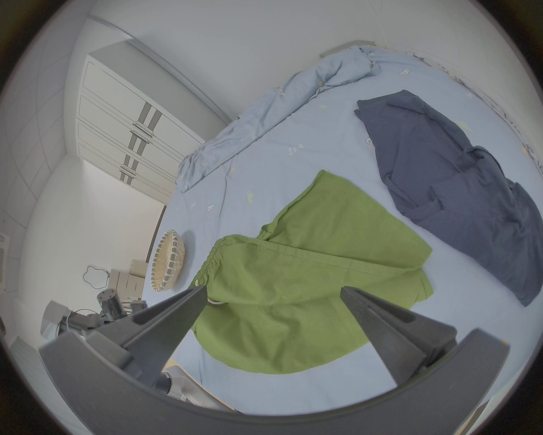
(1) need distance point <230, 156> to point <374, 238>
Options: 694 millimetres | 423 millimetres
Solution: 694 millimetres
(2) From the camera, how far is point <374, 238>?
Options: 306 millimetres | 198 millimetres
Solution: 198 millimetres
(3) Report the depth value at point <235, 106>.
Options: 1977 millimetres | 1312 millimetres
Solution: 1312 millimetres
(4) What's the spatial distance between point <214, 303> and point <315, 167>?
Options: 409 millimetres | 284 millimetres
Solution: 409 millimetres
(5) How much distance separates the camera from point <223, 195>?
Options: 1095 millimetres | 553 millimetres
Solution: 553 millimetres
